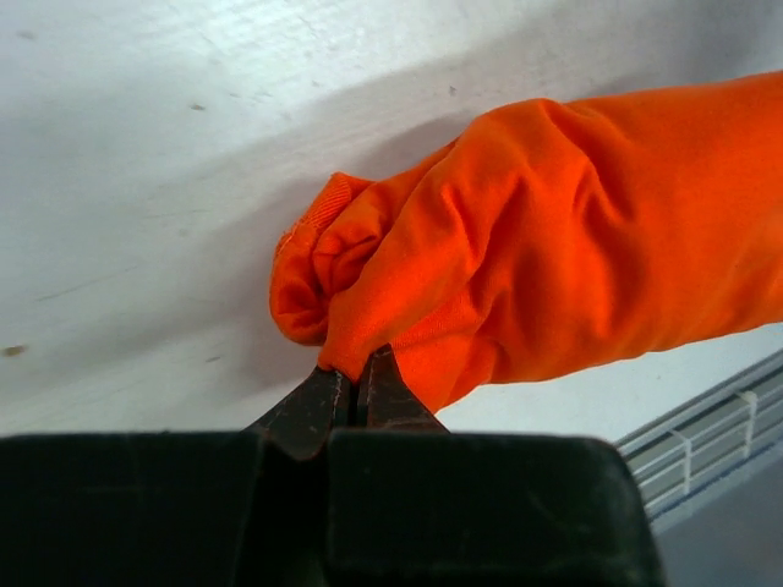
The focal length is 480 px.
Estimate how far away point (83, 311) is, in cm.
16.9
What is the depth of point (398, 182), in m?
0.15
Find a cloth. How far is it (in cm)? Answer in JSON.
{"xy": [582, 232], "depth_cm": 14.2}
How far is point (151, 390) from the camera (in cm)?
18.9
